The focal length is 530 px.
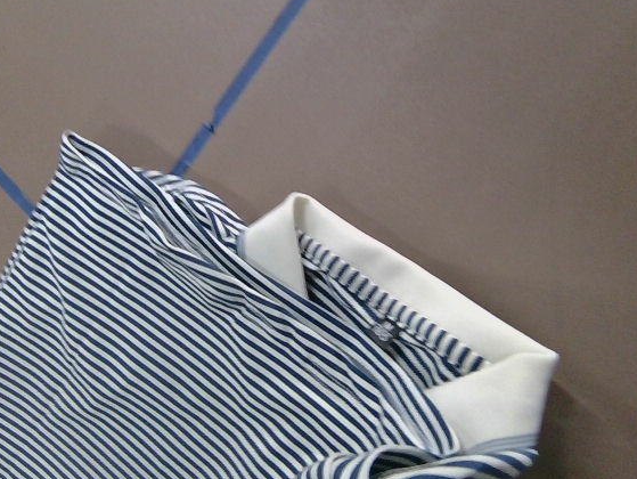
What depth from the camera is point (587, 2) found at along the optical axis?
26.3cm

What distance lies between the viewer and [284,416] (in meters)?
0.287

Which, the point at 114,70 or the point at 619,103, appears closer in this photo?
the point at 619,103

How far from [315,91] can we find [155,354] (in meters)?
0.185

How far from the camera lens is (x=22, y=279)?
359 mm

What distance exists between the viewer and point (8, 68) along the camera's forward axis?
40.8 cm

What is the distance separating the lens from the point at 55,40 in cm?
39.2

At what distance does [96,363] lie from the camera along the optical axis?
33.3 cm

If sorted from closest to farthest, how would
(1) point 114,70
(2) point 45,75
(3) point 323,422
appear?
(3) point 323,422, (1) point 114,70, (2) point 45,75

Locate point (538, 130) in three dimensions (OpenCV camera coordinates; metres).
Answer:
(0.109, -0.054, 0.266)

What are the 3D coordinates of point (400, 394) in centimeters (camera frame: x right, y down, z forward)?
(4.1, 7.8, 26.5)

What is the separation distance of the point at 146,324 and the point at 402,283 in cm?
16.0

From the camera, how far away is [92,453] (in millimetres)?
335

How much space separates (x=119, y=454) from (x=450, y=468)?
0.210 m

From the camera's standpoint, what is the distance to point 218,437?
12.03 inches

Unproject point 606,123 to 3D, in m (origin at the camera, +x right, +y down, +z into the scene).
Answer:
(0.137, -0.055, 0.255)

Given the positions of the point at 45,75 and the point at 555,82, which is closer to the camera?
the point at 555,82

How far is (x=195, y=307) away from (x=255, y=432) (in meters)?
0.080

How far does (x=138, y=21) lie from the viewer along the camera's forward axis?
36.5 centimetres

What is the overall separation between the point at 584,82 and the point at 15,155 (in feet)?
1.269

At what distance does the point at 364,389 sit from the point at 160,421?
0.133 m

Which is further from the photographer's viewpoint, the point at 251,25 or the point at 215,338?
the point at 251,25

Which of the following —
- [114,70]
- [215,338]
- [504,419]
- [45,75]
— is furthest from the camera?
[45,75]
